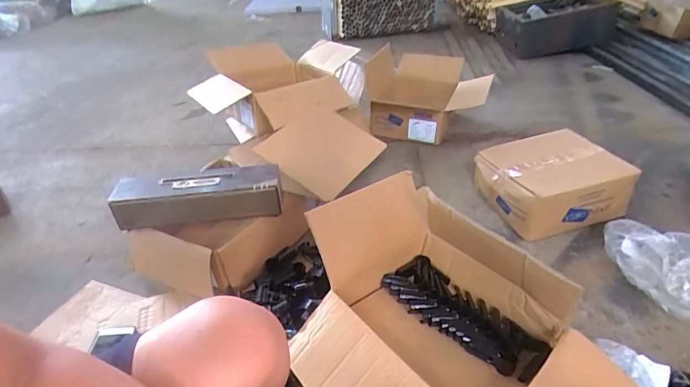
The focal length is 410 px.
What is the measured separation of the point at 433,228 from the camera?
2.739 feet

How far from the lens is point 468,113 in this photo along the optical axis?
6.058ft

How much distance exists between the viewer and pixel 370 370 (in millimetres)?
595

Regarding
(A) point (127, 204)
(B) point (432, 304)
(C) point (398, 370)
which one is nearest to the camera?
(C) point (398, 370)

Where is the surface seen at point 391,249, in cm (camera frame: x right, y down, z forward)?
(9.0, 10.9, 79.6)

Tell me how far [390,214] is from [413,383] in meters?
0.306

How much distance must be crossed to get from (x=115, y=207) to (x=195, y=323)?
0.739 metres

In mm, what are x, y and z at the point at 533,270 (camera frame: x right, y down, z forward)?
(297, 121, 643)

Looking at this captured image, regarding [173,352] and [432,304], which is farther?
[432,304]

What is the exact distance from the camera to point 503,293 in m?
0.776

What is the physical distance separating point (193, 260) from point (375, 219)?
1.466 ft

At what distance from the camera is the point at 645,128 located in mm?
1605

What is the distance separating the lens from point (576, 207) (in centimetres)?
105.4

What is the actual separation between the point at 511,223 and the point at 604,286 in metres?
0.257

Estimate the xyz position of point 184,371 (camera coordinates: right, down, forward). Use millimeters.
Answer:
(-134, 149, 340)

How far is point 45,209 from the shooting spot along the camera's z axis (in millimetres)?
1411

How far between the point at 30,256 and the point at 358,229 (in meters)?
1.121

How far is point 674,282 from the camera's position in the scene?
855mm

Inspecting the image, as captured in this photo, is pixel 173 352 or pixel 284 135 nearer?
pixel 173 352

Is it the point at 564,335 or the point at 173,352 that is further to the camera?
the point at 564,335

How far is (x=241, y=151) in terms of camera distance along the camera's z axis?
125.3 centimetres

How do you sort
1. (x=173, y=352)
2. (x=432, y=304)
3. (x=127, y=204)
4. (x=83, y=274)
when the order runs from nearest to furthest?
(x=173, y=352) → (x=432, y=304) → (x=127, y=204) → (x=83, y=274)

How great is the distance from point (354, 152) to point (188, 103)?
1344mm
